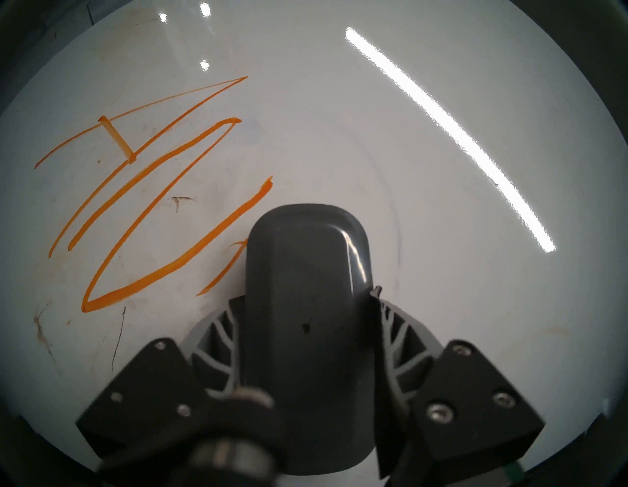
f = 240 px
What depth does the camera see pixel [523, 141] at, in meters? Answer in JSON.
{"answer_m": 0.166}

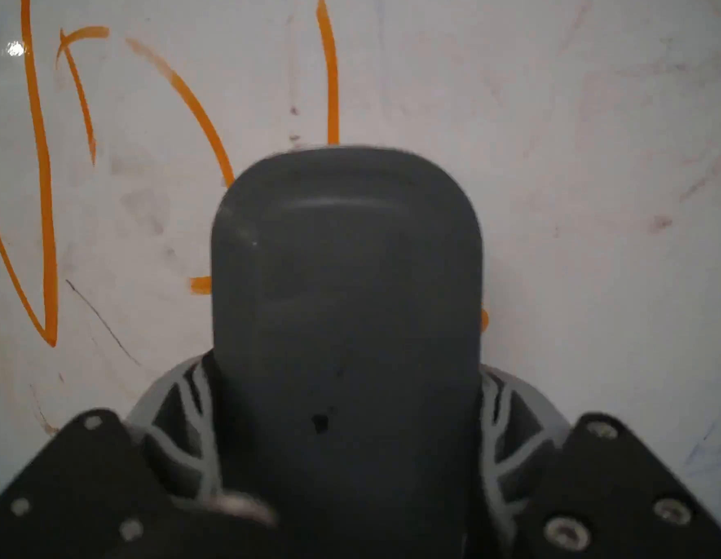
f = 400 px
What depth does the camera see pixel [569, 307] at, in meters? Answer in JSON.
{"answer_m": 0.102}

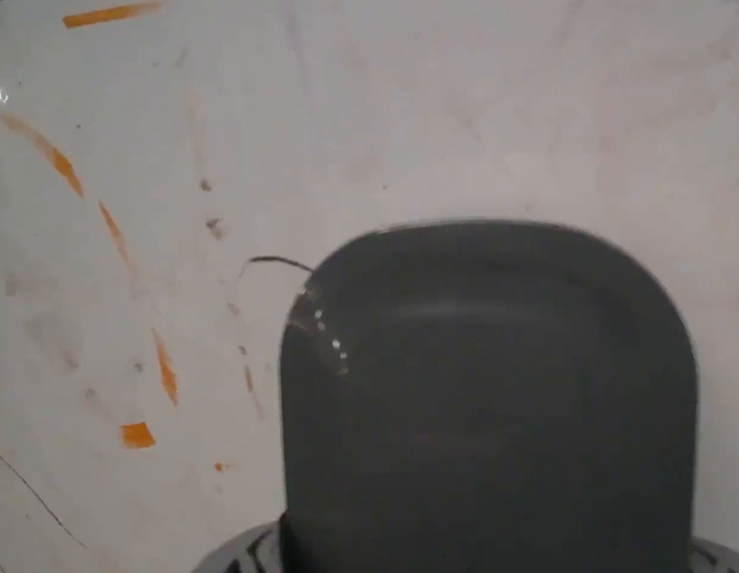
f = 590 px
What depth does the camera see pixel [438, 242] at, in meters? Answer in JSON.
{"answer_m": 0.083}

